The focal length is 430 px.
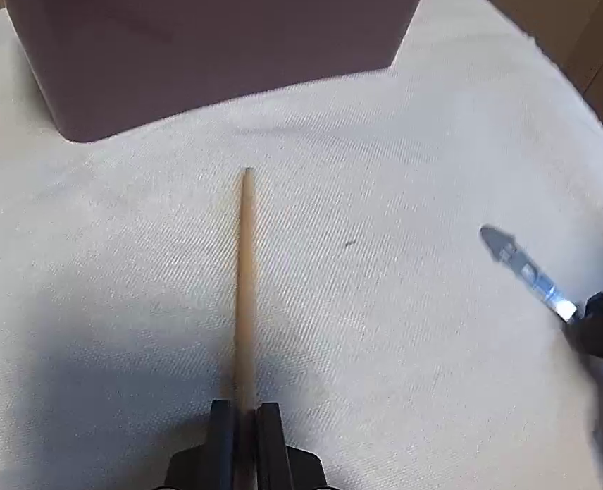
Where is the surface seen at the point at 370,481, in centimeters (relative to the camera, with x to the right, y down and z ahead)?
(2.3, 7.1, 11.8)

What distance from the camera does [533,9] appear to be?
0.49 metres

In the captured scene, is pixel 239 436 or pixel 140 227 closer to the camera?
pixel 239 436

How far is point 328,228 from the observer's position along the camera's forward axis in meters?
0.16

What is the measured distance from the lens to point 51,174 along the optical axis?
0.15 metres

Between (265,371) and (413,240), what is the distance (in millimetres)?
76

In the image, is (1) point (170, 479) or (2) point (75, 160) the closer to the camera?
(1) point (170, 479)

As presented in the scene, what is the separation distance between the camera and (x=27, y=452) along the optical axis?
4.06 inches

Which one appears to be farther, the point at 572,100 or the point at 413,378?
the point at 572,100

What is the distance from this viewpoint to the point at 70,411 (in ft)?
0.37

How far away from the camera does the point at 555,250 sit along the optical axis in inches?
6.91

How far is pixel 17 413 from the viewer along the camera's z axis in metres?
0.11

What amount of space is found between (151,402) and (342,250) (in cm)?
8.4

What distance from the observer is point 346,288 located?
149mm

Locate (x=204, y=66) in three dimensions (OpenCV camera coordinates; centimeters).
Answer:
(-3.7, -7.4, 16.4)

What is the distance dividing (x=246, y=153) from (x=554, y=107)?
0.20 m

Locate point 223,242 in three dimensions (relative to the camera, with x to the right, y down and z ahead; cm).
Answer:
(-2.7, -0.1, 15.1)

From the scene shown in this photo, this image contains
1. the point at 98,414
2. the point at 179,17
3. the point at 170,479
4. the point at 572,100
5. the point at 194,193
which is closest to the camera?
the point at 170,479

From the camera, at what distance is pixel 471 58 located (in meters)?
0.24

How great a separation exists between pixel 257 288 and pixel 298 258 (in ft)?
0.06

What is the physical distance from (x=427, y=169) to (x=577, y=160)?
0.11 m

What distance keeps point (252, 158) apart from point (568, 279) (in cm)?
14.8

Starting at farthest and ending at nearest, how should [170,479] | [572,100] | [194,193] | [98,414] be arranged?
[572,100]
[194,193]
[98,414]
[170,479]
